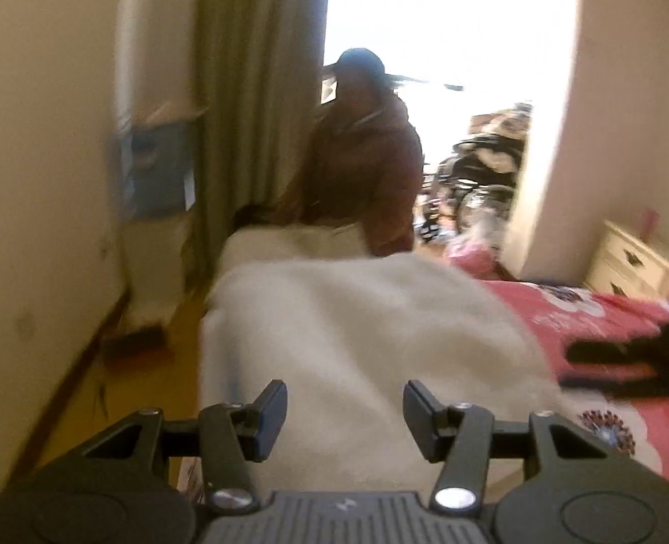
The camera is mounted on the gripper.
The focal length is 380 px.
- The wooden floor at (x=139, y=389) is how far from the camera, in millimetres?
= 921
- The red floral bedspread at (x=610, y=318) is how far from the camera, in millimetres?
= 757
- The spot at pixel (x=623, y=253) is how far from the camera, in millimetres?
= 1328
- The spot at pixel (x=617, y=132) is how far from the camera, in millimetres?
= 1309
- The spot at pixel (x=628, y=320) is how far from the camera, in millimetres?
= 767
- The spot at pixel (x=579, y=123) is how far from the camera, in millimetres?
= 1350
